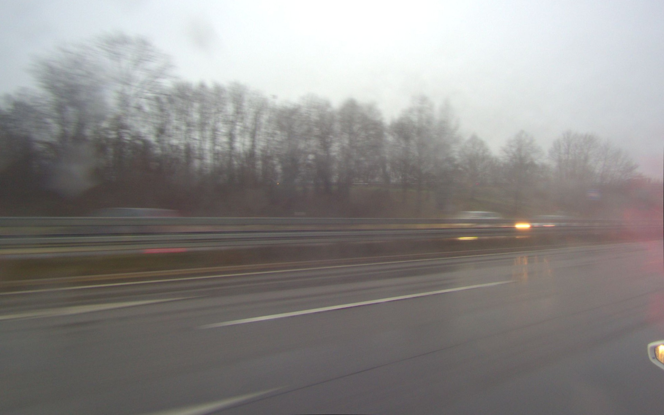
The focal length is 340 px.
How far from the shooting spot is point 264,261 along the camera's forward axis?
29.4 ft

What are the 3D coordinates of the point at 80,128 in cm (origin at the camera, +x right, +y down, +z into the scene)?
(-2888, -890, 3875)

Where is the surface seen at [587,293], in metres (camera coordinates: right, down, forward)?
(15.08, 4.80, 20.28)

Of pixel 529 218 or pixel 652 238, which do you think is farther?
pixel 529 218

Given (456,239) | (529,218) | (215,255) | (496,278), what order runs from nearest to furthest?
(496,278), (215,255), (456,239), (529,218)

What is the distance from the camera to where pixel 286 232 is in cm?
1002

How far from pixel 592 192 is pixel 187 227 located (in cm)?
2234

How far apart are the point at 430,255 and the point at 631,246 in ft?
52.1

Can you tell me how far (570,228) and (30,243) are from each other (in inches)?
984

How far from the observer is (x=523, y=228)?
645 inches

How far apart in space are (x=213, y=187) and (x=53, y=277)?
26.6 m

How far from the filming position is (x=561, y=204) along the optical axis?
21348 millimetres

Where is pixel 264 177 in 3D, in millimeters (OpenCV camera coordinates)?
(-8488, -3733, 41294)

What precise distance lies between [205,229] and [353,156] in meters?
34.1

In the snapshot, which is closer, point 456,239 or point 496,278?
point 496,278

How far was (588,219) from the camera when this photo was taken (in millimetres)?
20401

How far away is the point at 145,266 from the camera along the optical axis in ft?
25.4

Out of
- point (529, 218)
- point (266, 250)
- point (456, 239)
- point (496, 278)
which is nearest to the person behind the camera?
point (496, 278)

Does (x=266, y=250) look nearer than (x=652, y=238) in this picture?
Yes

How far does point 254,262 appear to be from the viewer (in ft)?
28.6

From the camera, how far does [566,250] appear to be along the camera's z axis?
20959 mm

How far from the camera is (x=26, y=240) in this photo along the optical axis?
23.3ft

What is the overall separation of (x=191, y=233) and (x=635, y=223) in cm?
2306
